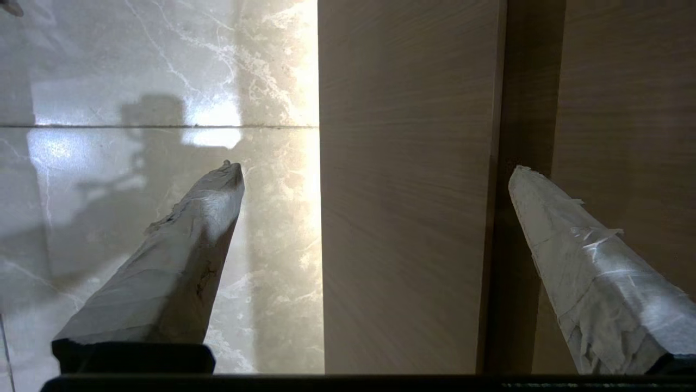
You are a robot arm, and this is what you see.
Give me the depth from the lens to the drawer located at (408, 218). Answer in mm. The camera sees the drawer located at (408, 218) at a depth of 239 mm.
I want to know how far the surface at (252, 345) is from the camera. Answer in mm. From where the picture was taken, the surface at (252, 345) is about 631 mm away.
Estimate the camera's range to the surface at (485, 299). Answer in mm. The surface at (485, 299) lies at roughly 181 mm from the camera.
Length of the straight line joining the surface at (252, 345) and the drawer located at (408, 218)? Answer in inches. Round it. The surface at (252, 345) and the drawer located at (408, 218) are 20 in apart.
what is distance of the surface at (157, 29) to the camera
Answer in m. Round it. The surface at (157, 29) appears at a camera distance of 0.50 m.
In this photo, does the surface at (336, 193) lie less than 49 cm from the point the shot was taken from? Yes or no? Yes
